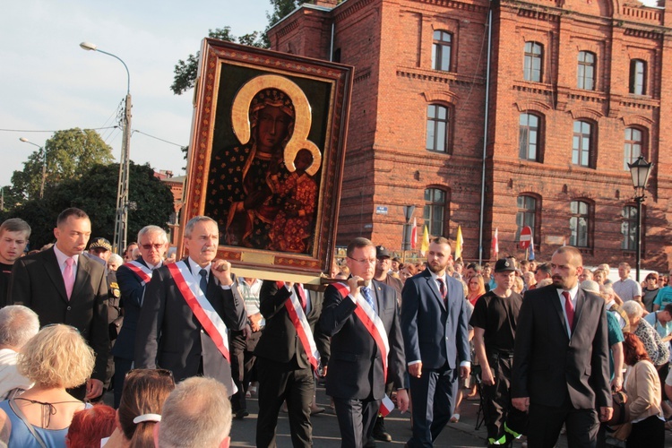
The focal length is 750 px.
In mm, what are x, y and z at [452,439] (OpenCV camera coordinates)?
(1456, 2704, 9438)

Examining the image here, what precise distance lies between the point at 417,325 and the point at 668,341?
4915 mm

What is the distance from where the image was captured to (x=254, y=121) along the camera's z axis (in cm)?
645

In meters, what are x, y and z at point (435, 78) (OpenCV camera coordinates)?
(4.07, -5.98, 30.89)

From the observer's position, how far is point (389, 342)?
271 inches

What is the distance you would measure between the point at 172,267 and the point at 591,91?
30673 millimetres

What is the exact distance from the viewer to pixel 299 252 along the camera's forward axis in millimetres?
6734

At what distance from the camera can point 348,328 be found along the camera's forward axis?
654 cm

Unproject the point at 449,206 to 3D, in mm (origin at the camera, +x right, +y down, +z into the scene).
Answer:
(4673, -720, 31016)

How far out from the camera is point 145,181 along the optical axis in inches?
1688

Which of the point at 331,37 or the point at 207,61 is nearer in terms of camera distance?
the point at 207,61

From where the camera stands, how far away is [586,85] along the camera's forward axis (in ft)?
109

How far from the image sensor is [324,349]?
8500mm

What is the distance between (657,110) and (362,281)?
3183cm

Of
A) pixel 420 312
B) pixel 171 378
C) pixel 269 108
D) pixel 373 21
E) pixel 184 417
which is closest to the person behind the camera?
pixel 184 417

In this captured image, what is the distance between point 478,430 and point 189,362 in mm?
5592

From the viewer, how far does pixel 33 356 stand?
4.00m

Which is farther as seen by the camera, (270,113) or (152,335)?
(270,113)

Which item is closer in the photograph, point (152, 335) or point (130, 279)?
point (152, 335)

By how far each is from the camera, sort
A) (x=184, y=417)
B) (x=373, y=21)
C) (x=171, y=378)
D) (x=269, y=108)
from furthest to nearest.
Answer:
(x=373, y=21) > (x=269, y=108) > (x=171, y=378) > (x=184, y=417)

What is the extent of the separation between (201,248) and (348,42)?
27820 mm

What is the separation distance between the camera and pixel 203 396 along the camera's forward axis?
280 centimetres

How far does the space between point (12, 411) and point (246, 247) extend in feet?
9.37
